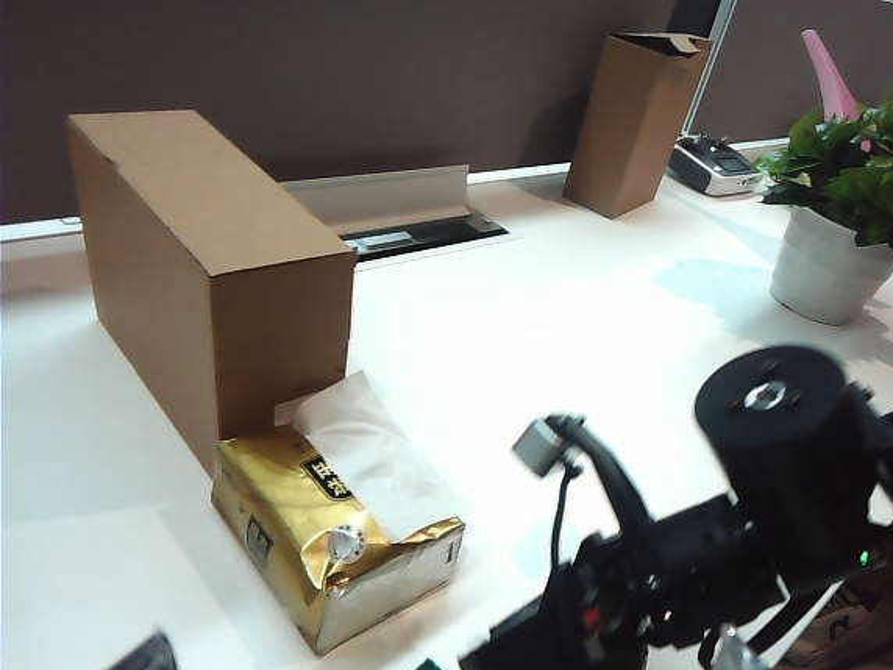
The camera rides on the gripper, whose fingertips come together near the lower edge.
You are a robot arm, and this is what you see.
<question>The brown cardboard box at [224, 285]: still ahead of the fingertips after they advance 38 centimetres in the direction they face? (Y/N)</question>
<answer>N</answer>
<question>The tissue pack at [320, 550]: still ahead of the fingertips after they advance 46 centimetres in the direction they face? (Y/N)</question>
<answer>N</answer>
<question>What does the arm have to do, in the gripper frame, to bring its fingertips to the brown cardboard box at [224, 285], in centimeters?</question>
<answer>left: 15.2, down: 6.5, forward: 29.9</answer>
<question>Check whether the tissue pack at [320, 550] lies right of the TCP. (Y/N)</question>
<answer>N</answer>
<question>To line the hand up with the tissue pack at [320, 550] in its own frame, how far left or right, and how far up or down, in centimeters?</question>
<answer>left: 10.0, down: 19.8</answer>
